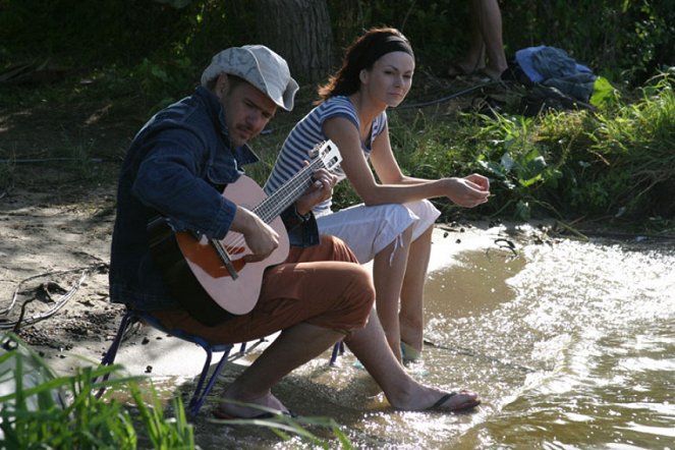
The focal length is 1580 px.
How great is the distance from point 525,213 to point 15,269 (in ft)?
15.2

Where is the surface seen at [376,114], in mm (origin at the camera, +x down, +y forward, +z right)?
(-501, 7160, 176)

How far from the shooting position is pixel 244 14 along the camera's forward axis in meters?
17.2

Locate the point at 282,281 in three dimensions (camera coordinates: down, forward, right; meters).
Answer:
(0.19, 5.33, -0.19)

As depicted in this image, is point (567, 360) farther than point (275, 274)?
Yes

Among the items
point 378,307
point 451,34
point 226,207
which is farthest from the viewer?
point 451,34

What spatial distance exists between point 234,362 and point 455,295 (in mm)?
2360

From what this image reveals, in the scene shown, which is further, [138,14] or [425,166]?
[138,14]

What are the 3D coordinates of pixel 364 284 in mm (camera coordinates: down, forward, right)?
(205, 5434, 95)

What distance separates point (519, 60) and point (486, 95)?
466mm

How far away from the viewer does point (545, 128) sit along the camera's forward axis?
40.9 ft

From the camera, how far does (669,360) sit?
7250mm

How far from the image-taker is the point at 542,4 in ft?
59.4

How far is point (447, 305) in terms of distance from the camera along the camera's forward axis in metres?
8.51

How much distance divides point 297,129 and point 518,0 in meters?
11.3

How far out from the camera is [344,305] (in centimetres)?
537

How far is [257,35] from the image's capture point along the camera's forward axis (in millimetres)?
17078

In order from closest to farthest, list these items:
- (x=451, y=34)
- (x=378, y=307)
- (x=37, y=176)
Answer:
1. (x=378, y=307)
2. (x=37, y=176)
3. (x=451, y=34)

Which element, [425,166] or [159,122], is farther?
[425,166]

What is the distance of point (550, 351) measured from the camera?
743 centimetres

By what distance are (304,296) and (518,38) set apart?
13596 mm

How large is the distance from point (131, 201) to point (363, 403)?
1.54 metres

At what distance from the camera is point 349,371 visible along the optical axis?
22.2 feet
